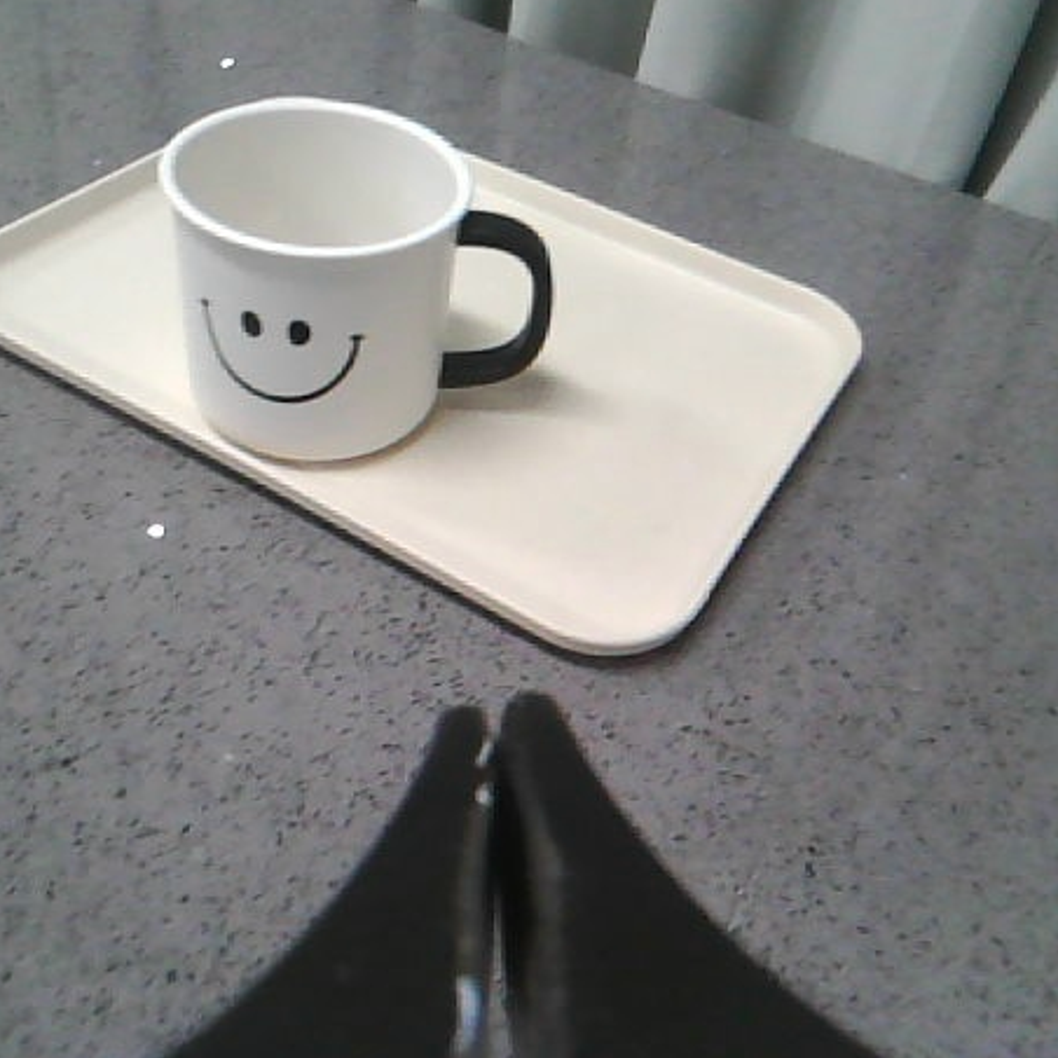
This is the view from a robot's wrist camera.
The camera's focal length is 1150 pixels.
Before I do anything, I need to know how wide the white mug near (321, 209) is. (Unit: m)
0.113 meters
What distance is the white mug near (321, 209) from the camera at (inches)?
16.0 inches
